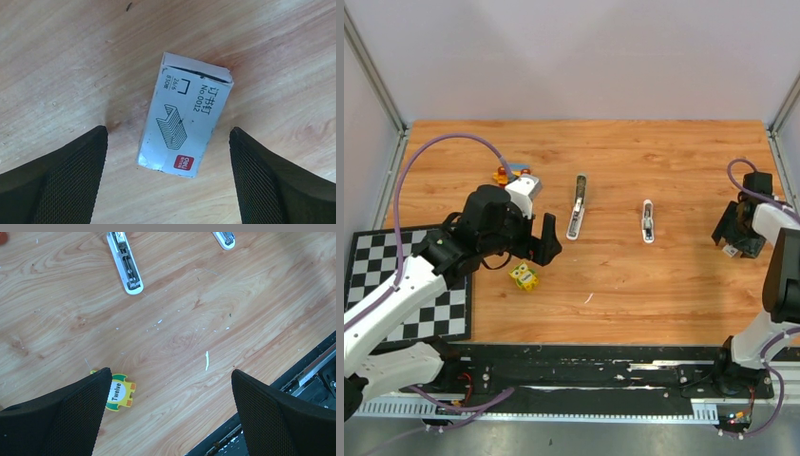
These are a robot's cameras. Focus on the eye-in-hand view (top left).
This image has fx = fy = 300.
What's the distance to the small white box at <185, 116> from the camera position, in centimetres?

About 13.0 centimetres.

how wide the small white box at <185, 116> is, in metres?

About 0.030 metres.

